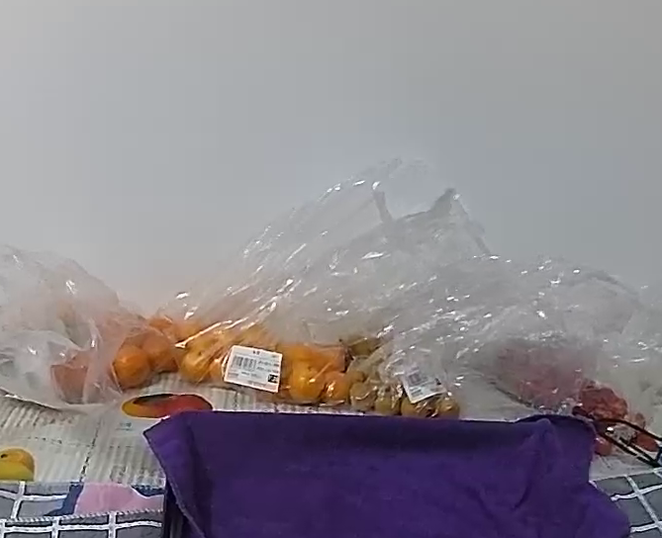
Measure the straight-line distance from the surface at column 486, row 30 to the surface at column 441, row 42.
Roughly 5.0 cm
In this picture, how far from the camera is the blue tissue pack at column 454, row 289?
Blue tissue pack not found
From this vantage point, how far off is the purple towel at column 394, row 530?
Roughly 41.0 cm
